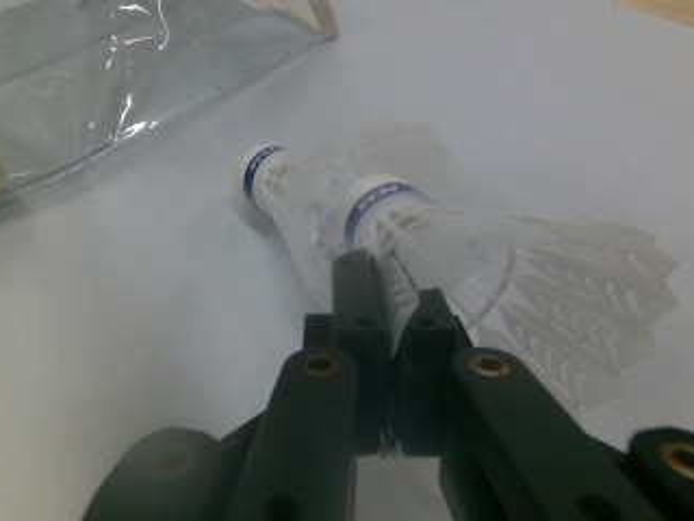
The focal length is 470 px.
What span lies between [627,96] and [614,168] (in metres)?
0.047

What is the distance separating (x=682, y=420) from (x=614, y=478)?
10.6 centimetres

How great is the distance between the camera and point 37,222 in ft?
0.650

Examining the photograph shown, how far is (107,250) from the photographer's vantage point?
0.610 ft

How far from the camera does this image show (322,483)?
51 mm

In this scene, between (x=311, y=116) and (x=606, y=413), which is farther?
(x=311, y=116)

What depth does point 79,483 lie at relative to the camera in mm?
135

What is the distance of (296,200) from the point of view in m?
0.165

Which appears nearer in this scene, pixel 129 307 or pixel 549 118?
pixel 129 307

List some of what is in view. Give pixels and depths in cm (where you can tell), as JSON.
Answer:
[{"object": "white shuttlecock", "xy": [482, 246]}, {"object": "bag", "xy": [81, 66], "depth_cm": 26.7}]

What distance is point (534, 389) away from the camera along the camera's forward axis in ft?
0.218

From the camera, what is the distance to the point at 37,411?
0.149 m

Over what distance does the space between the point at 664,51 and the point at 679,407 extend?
0.179 meters

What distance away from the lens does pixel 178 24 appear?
283 millimetres

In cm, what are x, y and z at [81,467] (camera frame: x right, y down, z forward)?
(-7.9, 6.2, 13.8)

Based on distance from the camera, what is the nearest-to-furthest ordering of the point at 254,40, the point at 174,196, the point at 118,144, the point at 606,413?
the point at 606,413 < the point at 174,196 < the point at 118,144 < the point at 254,40

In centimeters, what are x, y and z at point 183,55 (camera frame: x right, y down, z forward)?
(-9.3, -11.6, 26.3)

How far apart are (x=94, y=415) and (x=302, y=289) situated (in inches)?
3.07
